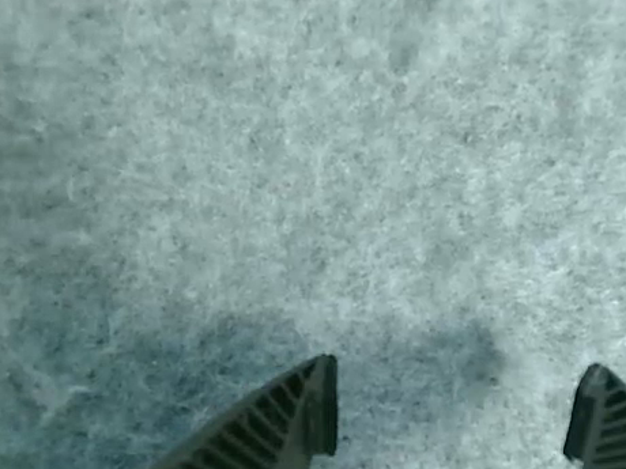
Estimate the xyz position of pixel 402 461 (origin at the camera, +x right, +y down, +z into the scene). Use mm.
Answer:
(20, 51, 135)

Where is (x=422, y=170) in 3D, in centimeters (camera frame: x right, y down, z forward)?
(2.7, -1.6, 15.2)

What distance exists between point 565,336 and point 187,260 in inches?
3.61

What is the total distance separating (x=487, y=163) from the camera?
5.93 inches

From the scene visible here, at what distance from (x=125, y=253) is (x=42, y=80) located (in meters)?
0.051

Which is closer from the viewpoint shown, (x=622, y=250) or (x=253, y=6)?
(x=622, y=250)

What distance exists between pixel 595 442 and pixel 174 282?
0.098m

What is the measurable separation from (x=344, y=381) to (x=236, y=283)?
0.035 meters

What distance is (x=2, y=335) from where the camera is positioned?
0.489ft

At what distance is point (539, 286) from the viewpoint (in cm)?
14.2

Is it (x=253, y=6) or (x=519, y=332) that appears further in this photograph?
(x=253, y=6)

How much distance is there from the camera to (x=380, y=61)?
0.523ft

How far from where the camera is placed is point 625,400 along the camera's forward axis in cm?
10.4

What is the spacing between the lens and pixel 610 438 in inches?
3.75

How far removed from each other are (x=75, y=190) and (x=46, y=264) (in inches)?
0.74

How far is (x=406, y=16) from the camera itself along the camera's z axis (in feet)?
0.531

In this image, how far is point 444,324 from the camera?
142mm

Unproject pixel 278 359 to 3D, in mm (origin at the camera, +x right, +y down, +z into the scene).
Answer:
(-8, 29, 143)

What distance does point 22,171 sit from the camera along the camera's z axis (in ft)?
0.520

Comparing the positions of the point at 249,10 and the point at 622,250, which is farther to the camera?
the point at 249,10

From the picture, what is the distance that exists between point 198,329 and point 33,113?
0.069 metres
